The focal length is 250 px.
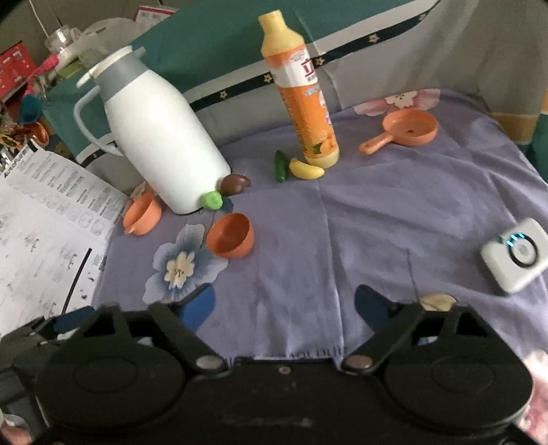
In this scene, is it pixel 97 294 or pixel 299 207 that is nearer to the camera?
pixel 299 207

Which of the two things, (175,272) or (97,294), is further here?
(97,294)

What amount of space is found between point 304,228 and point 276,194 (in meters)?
0.082

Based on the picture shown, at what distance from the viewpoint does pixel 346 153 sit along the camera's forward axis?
15.04 inches

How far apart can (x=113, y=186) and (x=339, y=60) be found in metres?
0.691

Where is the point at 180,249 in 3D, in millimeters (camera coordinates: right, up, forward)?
(-169, -40, 394)

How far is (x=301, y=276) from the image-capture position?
0.284 metres

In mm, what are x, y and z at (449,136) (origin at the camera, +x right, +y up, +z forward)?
(263, 140, 321)

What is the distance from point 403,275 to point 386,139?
21.3 centimetres

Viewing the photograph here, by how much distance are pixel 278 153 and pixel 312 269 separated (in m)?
0.232

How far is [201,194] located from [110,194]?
407mm

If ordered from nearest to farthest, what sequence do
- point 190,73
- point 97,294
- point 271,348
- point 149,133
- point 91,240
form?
point 271,348, point 149,133, point 190,73, point 97,294, point 91,240

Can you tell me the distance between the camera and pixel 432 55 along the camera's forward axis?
1.032 feet

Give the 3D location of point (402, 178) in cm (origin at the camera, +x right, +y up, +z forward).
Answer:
(15.9, 6.3, 31.0)

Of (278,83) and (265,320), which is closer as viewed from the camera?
(265,320)

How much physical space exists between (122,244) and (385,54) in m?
0.638

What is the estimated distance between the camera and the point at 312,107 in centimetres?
30.9

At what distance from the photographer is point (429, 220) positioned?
25.9cm

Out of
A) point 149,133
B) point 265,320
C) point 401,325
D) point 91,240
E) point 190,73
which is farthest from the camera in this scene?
point 91,240

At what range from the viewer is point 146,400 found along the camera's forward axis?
38 millimetres

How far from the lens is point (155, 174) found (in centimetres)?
38.9

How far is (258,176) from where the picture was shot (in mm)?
437

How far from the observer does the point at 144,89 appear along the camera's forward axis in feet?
0.997
